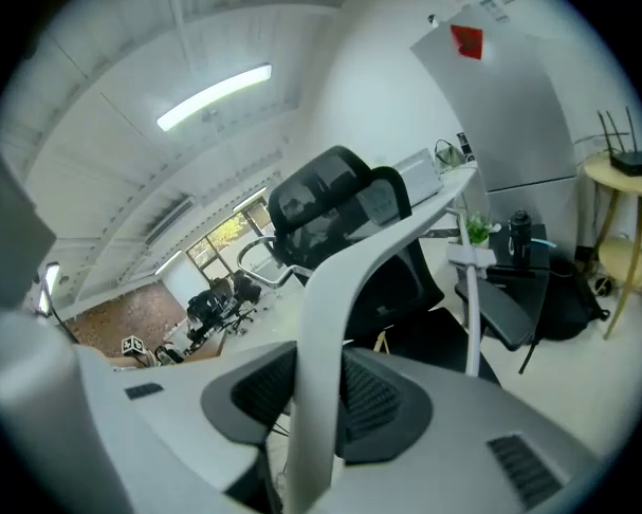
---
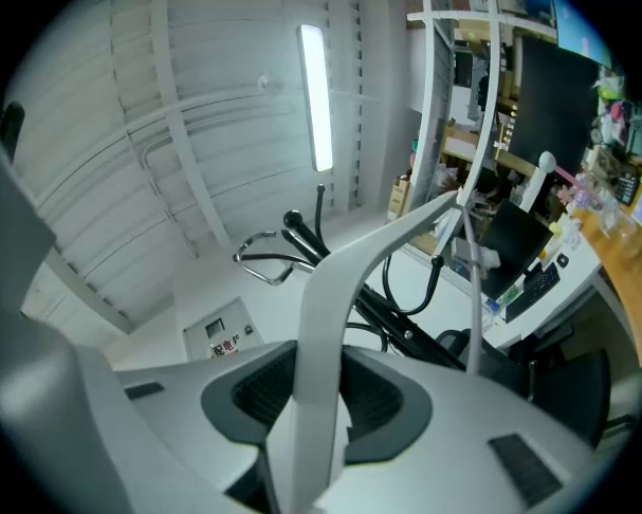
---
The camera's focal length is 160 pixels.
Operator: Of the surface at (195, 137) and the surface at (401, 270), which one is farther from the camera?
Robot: the surface at (401, 270)
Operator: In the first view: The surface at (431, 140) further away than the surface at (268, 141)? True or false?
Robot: false
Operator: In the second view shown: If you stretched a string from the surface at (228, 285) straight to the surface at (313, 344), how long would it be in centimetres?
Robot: around 124.2 cm
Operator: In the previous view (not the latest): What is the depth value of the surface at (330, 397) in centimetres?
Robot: around 7.8 cm
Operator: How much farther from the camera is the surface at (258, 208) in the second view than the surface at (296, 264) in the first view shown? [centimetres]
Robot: 100.0 cm
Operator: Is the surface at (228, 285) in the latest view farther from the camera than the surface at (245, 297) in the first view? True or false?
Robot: false
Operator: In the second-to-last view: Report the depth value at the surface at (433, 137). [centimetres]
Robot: around 105.3 cm
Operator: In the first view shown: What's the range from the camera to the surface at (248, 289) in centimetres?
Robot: around 316.1 cm
